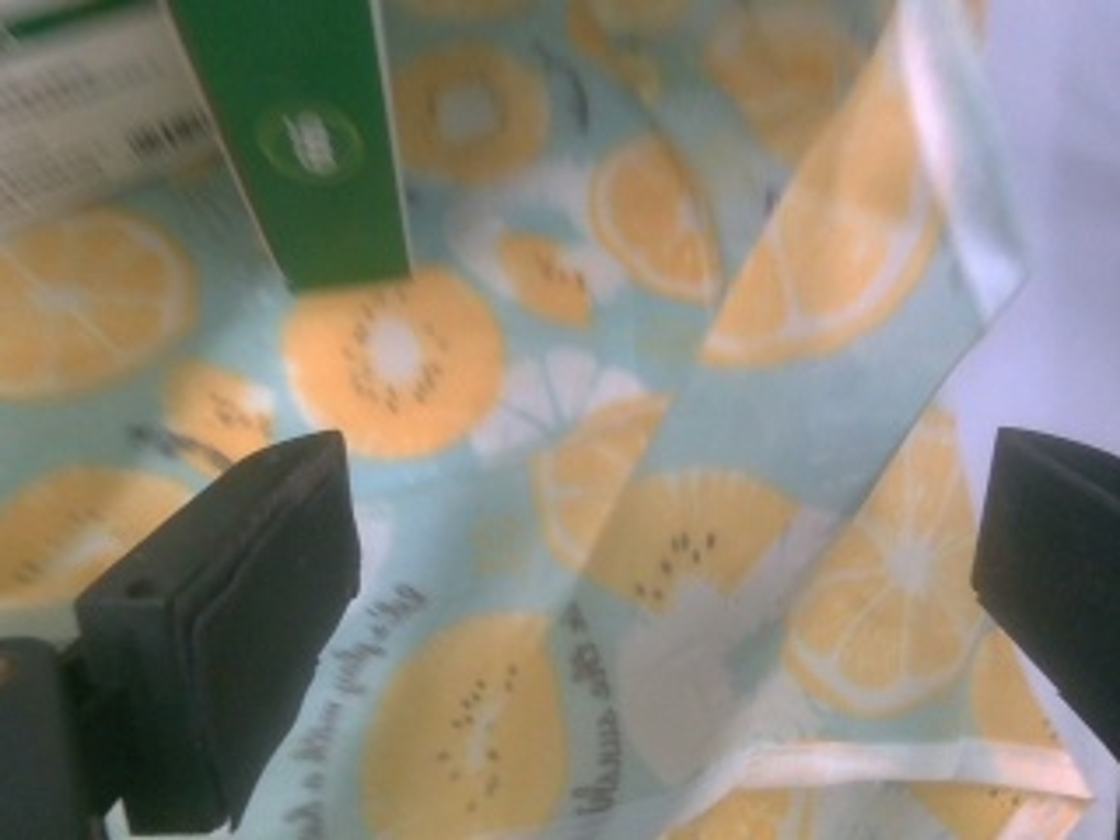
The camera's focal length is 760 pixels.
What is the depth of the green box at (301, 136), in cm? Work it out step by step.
Real size ≈ 2.7 cm
Edges: (225, 146), (389, 126)
Size in the image = √((389 - 225)² + (146 - 126)²) = 165 px
Distance from the camera = focal length × real size / size in the image = 760 × 2.7 / 165 = 12.4 cm
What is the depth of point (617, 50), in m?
0.205
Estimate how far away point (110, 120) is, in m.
0.136
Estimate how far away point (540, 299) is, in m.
0.174
